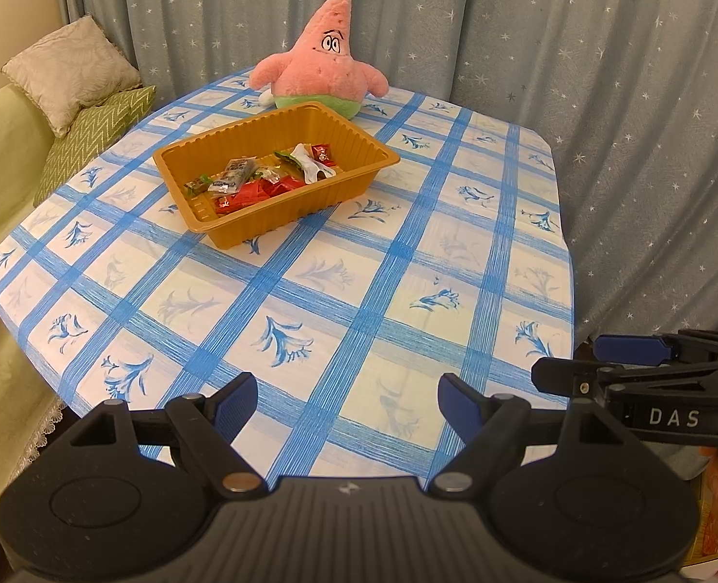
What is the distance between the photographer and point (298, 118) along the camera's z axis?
1.704 feet

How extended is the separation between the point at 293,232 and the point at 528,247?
312mm

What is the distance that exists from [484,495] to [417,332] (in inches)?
11.74

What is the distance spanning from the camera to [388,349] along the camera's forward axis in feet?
1.112

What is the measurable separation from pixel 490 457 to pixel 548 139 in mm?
918

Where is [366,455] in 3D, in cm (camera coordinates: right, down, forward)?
(0.7, 13.3, 27.2)

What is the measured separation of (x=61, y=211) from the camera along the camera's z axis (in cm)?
41.7

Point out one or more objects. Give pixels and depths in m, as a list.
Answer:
- snacks (260, 180): 0.439 m
- pink starfish plush (321, 66): 0.509 m
- counter (338, 284): 0.384 m
- star-dotted curtain (575, 81): 0.619 m
- orange tray (304, 209): 0.426 m

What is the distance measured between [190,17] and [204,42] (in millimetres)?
109

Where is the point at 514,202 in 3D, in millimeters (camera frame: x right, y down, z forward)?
(242, -137, 513)

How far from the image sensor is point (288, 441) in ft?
0.895

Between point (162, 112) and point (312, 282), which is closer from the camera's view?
point (312, 282)

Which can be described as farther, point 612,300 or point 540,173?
point 612,300

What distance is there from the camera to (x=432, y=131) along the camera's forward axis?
641mm

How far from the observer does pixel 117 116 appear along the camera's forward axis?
819 mm

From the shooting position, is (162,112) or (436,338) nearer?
(436,338)

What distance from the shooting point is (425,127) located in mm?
650

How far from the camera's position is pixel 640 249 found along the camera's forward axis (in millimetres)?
812
